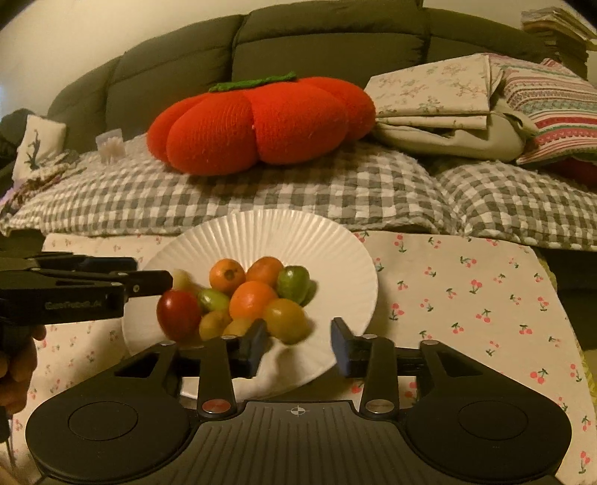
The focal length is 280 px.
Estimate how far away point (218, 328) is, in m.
0.195
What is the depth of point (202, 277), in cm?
26.3
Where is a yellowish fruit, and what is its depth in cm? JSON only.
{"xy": [286, 320], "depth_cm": 18.7}
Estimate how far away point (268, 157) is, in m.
0.322
